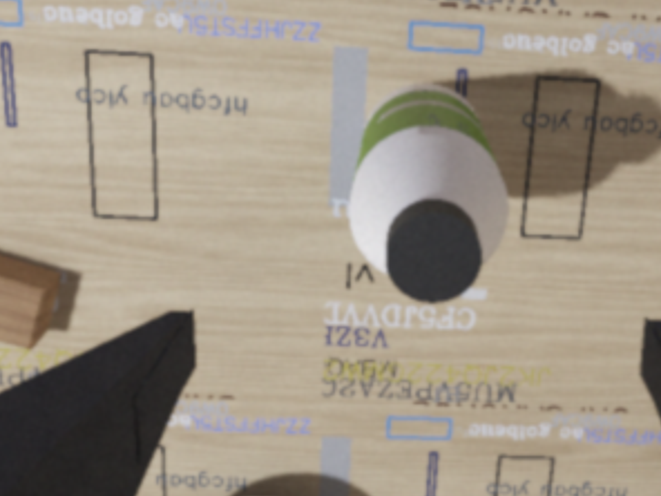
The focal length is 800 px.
In this image, the depth of the bottle at (427, 193) is roughly 25.5 cm.
As far as I can tell, point (429, 144) is 26.9 cm from the camera.
The image puts point (302, 298) at a depth of 40.3 cm.
Point (648, 220) is at a depth of 37.2 cm.
The distance between the camera and point (159, 229) comes out to 39.5 cm.
Looking through the camera, point (112, 88) is about 37.0 cm away.
The straight-line distance between point (112, 88) and point (302, 298) is 13.2 cm.
